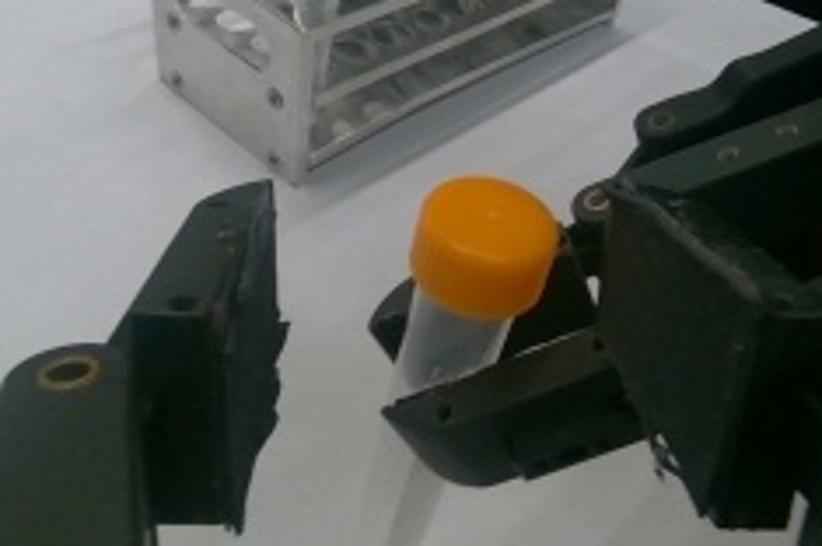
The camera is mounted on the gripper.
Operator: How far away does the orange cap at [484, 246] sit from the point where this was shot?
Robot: 10.7 cm or so.
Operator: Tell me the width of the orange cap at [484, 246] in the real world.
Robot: Looks like 1.9 cm.
